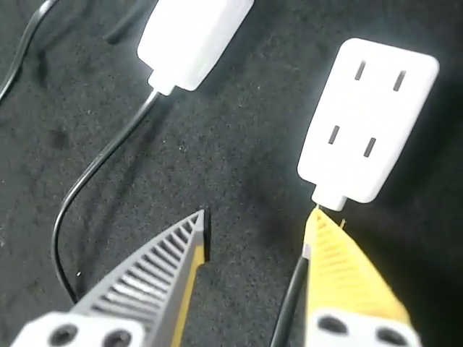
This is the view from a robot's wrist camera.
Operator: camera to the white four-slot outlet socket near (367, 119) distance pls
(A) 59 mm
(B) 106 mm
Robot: (B)
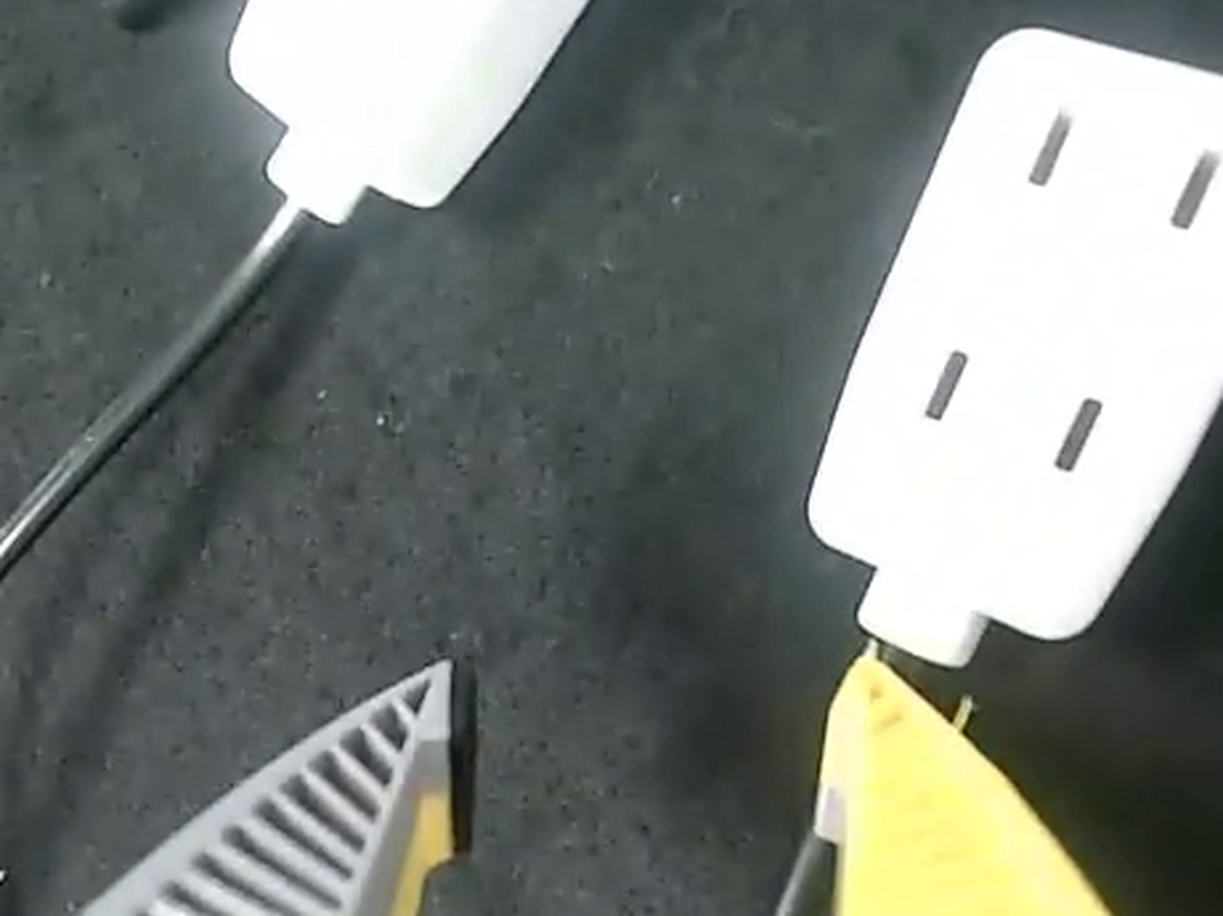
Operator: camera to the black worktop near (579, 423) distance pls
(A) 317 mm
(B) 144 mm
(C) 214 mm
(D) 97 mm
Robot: (B)
